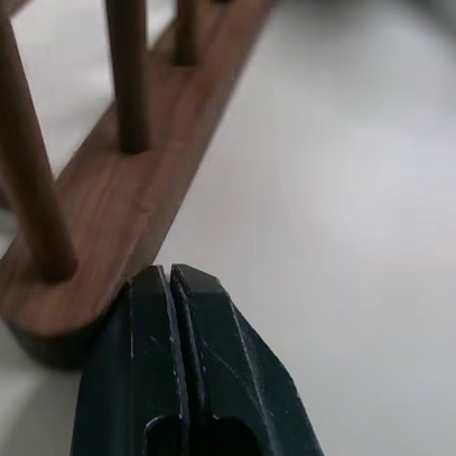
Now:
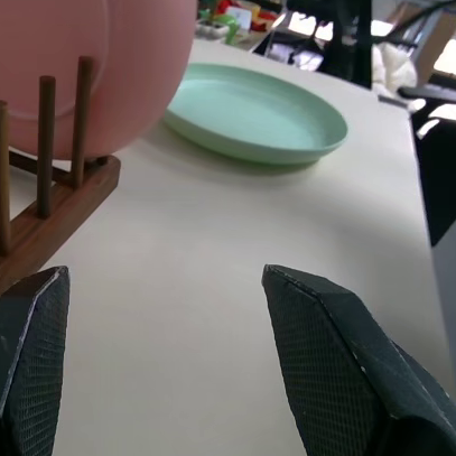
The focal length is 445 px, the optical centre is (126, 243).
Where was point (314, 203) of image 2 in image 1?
out of view
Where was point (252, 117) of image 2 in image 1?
out of view
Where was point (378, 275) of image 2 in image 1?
out of view
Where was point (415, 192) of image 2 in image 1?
out of view
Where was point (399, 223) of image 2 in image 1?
out of view
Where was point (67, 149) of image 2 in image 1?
out of view
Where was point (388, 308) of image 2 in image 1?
out of view
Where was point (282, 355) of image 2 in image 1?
on the gripper
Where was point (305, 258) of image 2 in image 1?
out of view
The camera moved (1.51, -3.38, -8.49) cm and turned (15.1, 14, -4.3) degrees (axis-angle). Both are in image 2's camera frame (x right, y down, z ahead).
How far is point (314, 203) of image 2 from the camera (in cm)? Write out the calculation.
Same point in image 1: out of view, so can't triangulate
Depth by eye ≈ 34.3 cm
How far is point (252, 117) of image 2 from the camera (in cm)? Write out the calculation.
Same point in image 1: out of view, so can't triangulate
Depth by eye ≈ 45.3 cm
